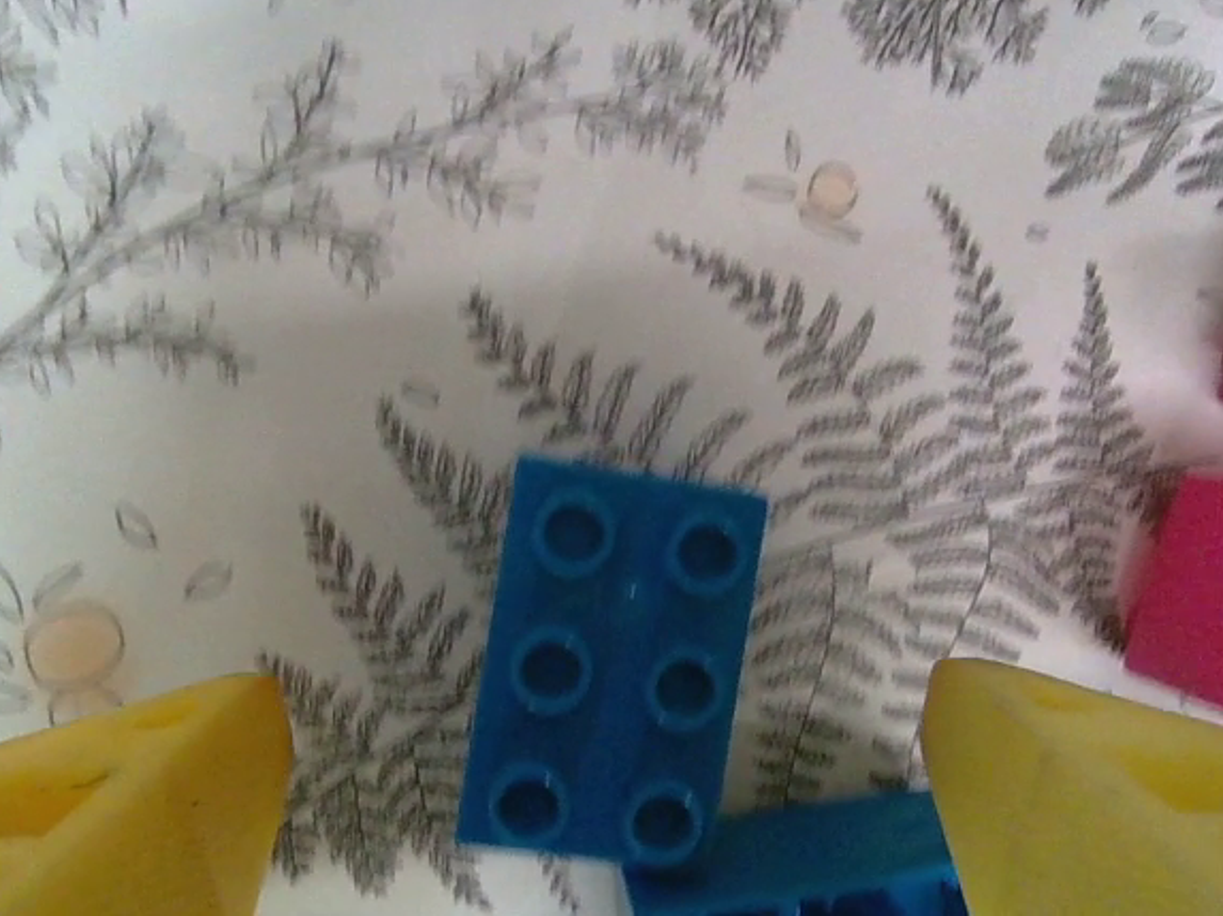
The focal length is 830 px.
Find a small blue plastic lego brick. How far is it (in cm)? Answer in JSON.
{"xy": [615, 682], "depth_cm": 10.0}
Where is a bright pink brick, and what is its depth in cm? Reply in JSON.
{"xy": [1202, 586], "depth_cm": 11.5}
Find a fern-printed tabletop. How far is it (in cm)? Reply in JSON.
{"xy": [434, 212], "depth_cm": 11.9}
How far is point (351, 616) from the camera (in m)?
0.116
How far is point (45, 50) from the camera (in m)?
0.114
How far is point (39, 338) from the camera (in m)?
0.113
